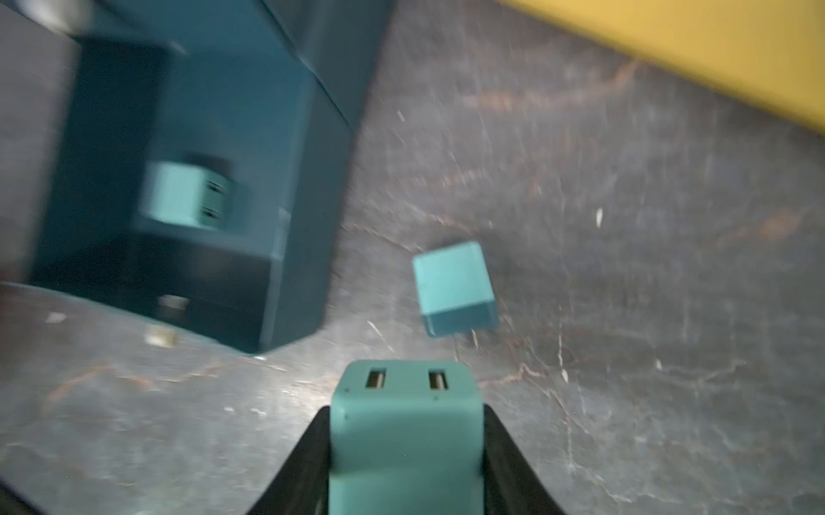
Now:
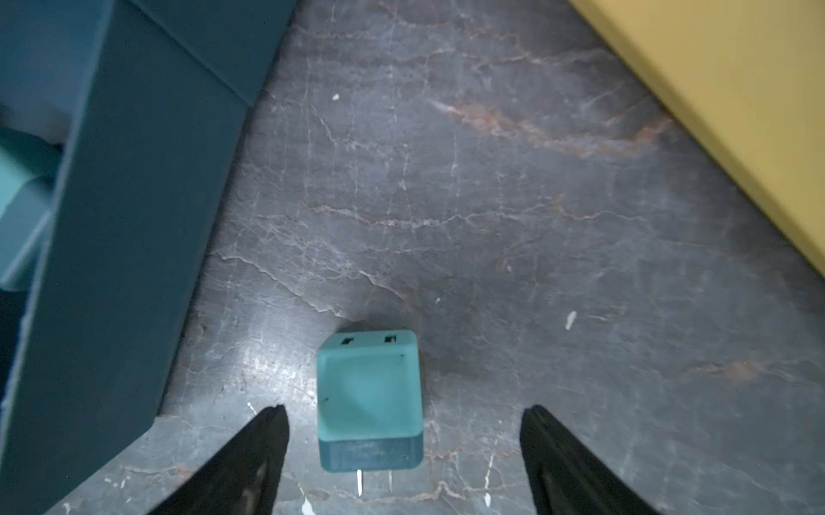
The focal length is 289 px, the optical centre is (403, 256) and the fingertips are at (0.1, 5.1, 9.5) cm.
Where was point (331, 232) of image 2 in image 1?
[409, 196]
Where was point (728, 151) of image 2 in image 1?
[692, 62]
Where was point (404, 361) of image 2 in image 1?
[472, 251]
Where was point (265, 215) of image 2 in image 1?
[366, 195]
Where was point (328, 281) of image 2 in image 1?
[412, 228]
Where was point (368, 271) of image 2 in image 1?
[437, 215]
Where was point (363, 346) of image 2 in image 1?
[443, 250]
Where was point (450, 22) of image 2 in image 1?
[463, 50]
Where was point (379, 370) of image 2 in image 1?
[457, 262]
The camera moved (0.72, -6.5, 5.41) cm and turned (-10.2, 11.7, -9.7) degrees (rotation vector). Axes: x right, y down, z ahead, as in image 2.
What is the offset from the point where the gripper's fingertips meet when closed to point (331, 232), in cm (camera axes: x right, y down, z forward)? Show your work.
In image 1: (409, 196)
Lens distortion: small
Corrected for the turn = (409, 196) rotated by (10.2, -11.7, 9.7) degrees = (364, 135)
Parallax in y = 135 - 232 = -97 px
Pixels from centre = 135 - 256 = -121 px
Depth = (focal length * move down - pixels from centre * move ahead) / parallax = (289 * (-6.5) - (-121) * 5.41) / (-97) = (-1878.5 - (-654.61)) / (-97) = -1223.89 / (-97) = 12.6 cm
Right of the camera = (x - centre x) * depth / focal length = (331 - 403) * 12.6 / 289 = -3.1 cm
Down from the camera = (y - centre y) * depth / focal length = (232 - 256) * 12.6 / 289 = -1.0 cm
From the fingertips = (right, down, depth) - fingertips = (-3.1, -1.0, 12.6) - (0.1, 5.1, 9.5) = (-3.2, -6.1, 3.1) cm
Between the fingers? no
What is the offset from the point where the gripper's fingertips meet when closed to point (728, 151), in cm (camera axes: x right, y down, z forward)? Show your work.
In image 1: (692, 62)
Lens distortion: small
Corrected for the turn = (692, 62) rotated by (10.2, -11.7, 9.7) degrees = (646, 69)
Parallax in x = 646 - 728 = -82 px
Pixels from centre = 646 - 403 = 243 px
Depth = (focal length * move right - pixels from centre * move ahead) / parallax = (289 * 0.72 - 243 * 5.41) / (-82) = (208.08 - 1314.63) / (-82) = -1106.55 / (-82) = 13.5 cm
Right of the camera ~ 15.2 cm
Down from the camera ~ -4.6 cm
From the fingertips = (right, down, depth) - fingertips = (15.2, -4.6, 13.5) - (0.1, 5.1, 9.5) = (15.1, -9.7, 4.0) cm
Between the fingers? no
